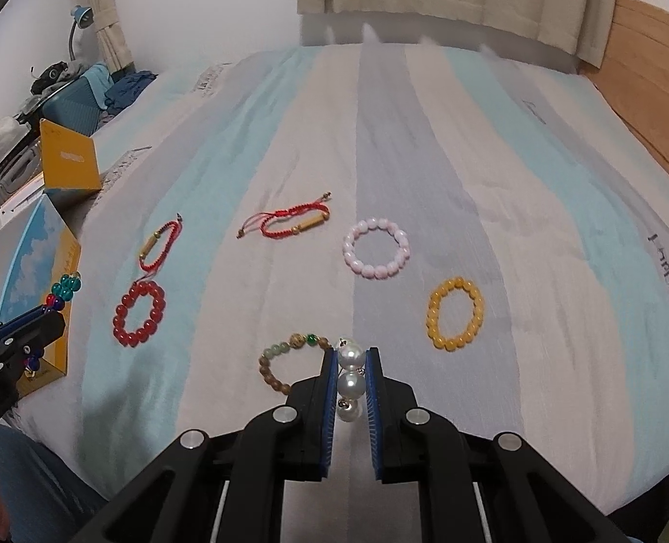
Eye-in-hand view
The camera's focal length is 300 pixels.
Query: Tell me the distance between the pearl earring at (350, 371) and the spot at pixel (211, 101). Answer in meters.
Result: ~0.857 metres
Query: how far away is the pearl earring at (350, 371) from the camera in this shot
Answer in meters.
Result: ~0.112 metres
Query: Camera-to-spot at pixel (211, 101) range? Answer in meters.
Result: ~0.694 metres
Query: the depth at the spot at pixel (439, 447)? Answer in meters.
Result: ~0.059 metres
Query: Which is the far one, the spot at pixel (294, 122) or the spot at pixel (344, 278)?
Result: the spot at pixel (294, 122)
